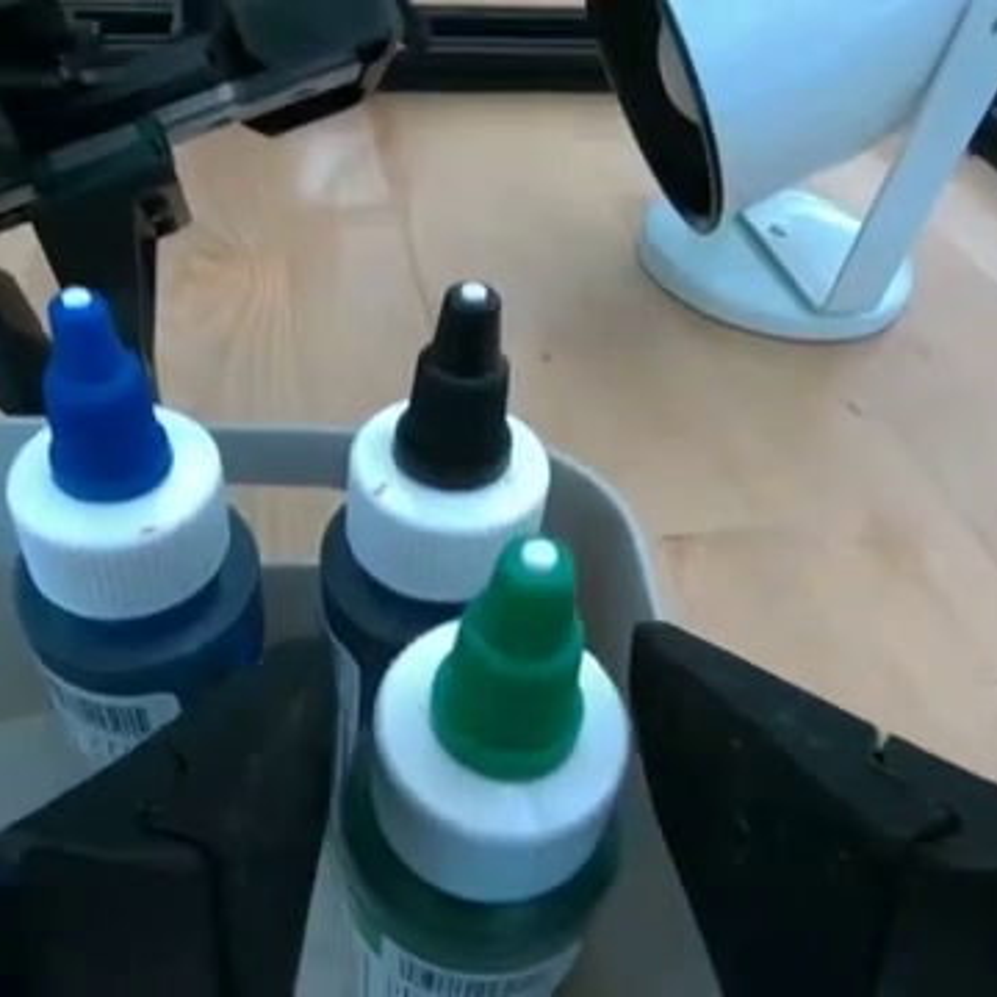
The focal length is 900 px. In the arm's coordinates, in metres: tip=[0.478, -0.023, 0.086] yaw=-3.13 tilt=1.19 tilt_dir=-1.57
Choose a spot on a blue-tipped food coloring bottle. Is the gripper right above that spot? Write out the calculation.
Blue-tipped food coloring bottle: at (106, 541)
Spot straight below the gripper: (437, 948)
Error right in the picture ≈ -0.045 m
Error up in the picture ≈ 0.007 m
Picture right, in the arm's axes = (cos(yaw), sin(yaw)) = (cos(-3.13), sin(-3.13)) = (-1.000, -0.012)
Picture up, in the arm's axes = (-sin(yaw), cos(yaw)) = (0.012, -1.000)
Move = error right * picture right + error up * picture up = -0.045 * (-1.000, -0.012) + 0.007 * (0.012, -1.000) = (0.045, -0.006) m
New position = tip + move = (0.478, -0.023) + (0.045, -0.006) = (0.523, -0.029) m
Distance to move = sqrt(0.045^2 + (-0.006)^2) = 0.045 m
Lined up (within 0.02 m)? 0.045 >= 0.02, so no
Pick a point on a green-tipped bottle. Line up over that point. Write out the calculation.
Green-tipped bottle: at (508, 696)
Spot straight below the gripper: (437, 948)
Error right in the picture ≈ -0.001 m
Error up in the picture ≈ -0.020 m (measured in the arm's xy plane; from this camera angle, the point appears above the landing spot)
Picture right, in the arm's axes = (cos(yaw), sin(yaw)) = (cos(-3.13), sin(-3.13)) = (-1.000, -0.012)
Picture up, in the arm's axes = (-sin(yaw), cos(yaw)) = (0.012, -1.000)
Move = error right * picture right + error up * picture up = -0.001 * (-1.000, -0.012) + (-0.020) * (0.012, -1.000) = (0.001, 0.020) m
New position = tip + move = (0.478, -0.023) + (0.001, 0.020) = (0.479, -0.003) m
Distance to move = sqrt(0.001^2 + 0.020^2) = 0.02002 m
Lined up before moving (within 0.02 m)? 0.02002 >= 0.02, so no
